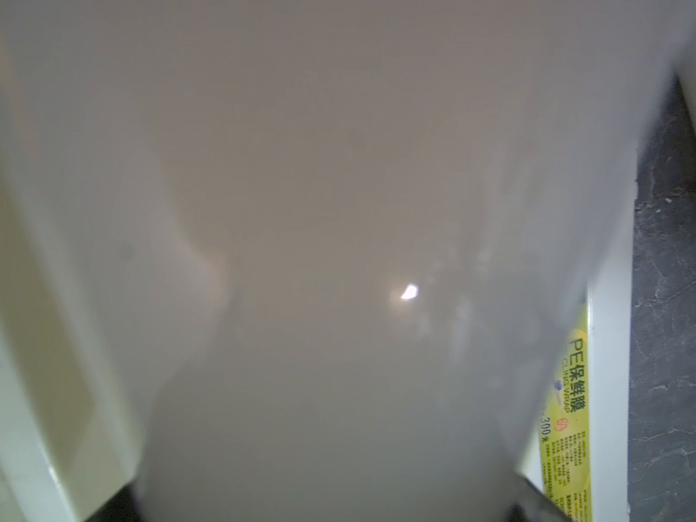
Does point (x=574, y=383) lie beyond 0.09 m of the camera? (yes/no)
Yes.
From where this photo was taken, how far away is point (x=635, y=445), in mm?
It's roughly 227 mm from the lens.
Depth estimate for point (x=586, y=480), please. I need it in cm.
About 18.1 cm.
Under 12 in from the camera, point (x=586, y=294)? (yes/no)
Yes.
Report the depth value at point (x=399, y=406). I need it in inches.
Roughly 6.3 in.
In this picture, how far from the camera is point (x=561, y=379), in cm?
Approximately 15.6 cm.
